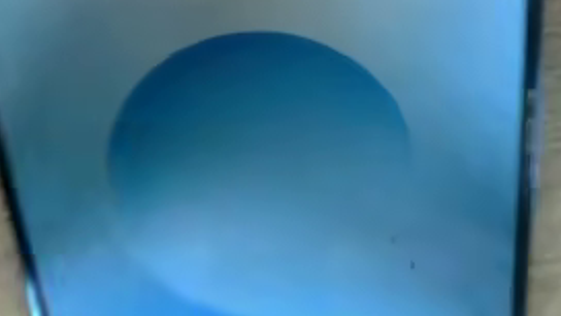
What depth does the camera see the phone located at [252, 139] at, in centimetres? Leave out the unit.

9.4

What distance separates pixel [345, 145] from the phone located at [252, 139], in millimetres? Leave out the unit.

13

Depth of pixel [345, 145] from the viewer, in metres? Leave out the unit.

0.094

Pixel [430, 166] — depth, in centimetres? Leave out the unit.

9.5

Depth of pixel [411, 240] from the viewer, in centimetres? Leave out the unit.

10.0

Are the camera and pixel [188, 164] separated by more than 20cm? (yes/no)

no

